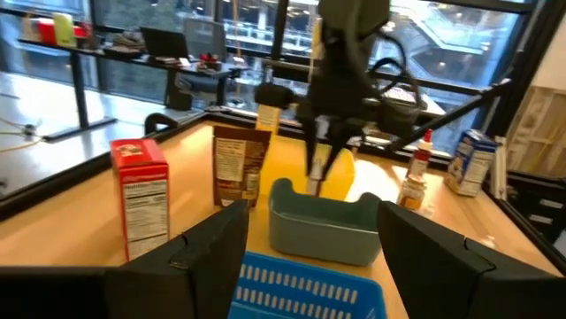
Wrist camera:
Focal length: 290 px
Q: To push the brown packet at (240, 144) toward the gripper, which side of it should your hand go on, left or right, as seen from the camera?
1) left
2) right
A: 1
Q: If horizontal pixel positions are counted from the image's right edge, is the brown packet at (240, 144)'s value larger or smaller than the gripper's?
1) larger
2) smaller
A: 1
